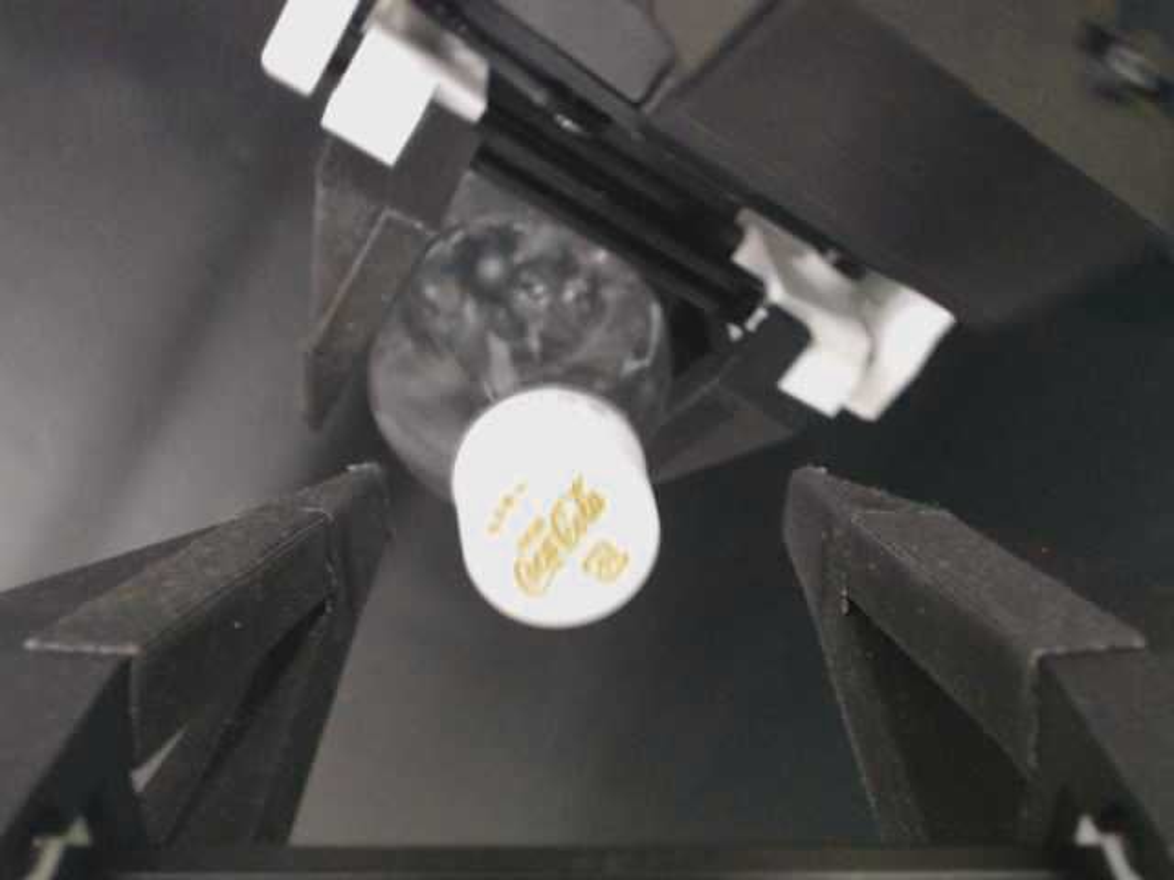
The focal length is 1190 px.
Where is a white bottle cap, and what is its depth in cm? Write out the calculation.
Location: (554, 534)
Opposite edges: (522, 390), (585, 624)
Apparent size = √((585 - 522)² + (624 - 390)²) = 242 px
True size ≈ 3.9 cm
Depth = focal length × true size / apparent size = 1190 × 3.9 / 242 = 19.2 cm
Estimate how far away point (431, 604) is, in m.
0.393
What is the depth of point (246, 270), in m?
0.349
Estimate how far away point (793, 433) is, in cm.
26.0
